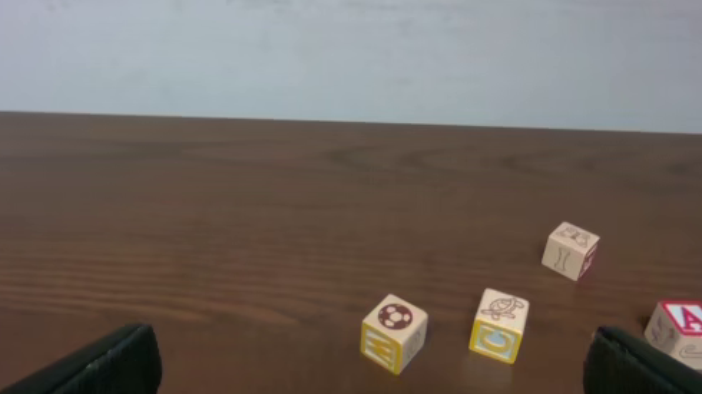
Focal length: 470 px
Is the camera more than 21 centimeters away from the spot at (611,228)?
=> Yes.
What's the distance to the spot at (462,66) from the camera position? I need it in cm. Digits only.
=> 59.2
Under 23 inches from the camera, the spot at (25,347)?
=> Yes.
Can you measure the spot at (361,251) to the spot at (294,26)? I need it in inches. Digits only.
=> 12.9
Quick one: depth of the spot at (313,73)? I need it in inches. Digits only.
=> 23.8
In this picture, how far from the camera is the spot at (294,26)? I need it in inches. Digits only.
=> 22.6
